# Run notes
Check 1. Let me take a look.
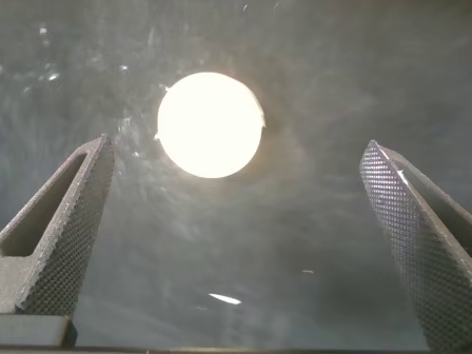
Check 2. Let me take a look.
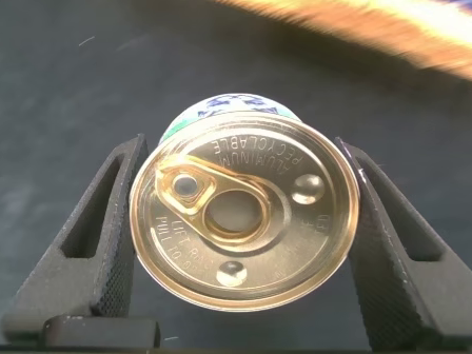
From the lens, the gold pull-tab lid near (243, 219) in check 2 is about 4 inches away.
